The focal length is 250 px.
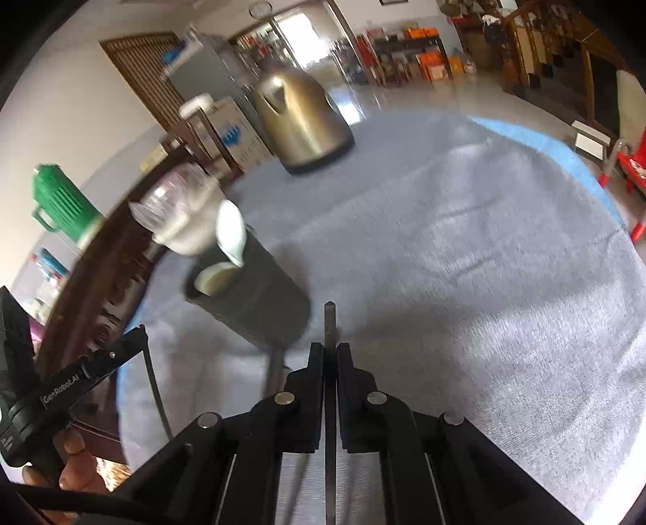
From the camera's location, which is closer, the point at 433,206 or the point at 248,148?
the point at 433,206

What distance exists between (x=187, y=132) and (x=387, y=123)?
1374mm

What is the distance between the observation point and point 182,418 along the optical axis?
235 millimetres

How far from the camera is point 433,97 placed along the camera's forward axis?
202.9 cm

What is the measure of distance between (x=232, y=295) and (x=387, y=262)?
149mm

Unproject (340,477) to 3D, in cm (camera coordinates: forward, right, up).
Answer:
(14.5, 1.0, -14.4)

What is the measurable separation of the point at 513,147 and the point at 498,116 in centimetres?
207.5

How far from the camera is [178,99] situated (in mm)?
1810

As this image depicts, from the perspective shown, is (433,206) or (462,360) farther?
(433,206)

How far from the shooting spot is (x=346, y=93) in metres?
3.383

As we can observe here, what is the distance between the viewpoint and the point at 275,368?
0.707ft

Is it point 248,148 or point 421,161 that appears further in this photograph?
point 248,148

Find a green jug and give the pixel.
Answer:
[61,202]

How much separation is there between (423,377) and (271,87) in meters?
0.459

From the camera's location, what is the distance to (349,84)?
11.747ft

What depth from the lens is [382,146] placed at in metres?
0.389

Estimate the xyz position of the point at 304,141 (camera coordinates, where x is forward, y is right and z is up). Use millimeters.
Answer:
(387, -40, 253)

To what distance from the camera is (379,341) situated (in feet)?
0.650
